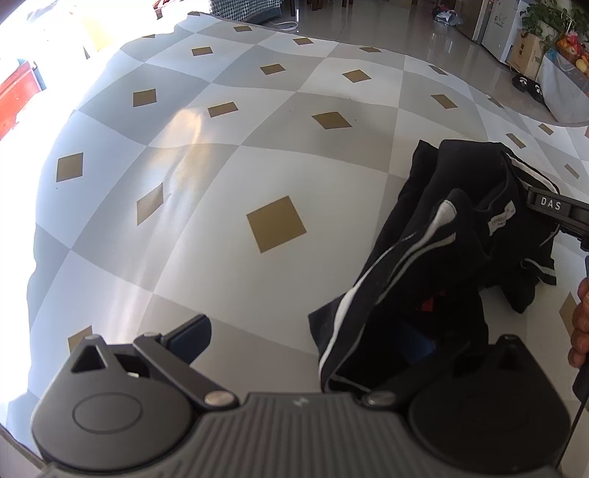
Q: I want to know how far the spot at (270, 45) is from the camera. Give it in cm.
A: Close to 50.8 cm.
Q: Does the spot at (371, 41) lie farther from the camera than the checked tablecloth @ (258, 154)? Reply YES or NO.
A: YES
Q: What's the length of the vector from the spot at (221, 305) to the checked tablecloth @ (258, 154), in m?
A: That's roughly 0.173 m.
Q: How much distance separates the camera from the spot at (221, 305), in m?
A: Depth: 0.203 m.
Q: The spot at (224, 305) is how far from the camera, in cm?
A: 20.3 cm or so.
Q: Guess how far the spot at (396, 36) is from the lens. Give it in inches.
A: Close to 57.1 in.
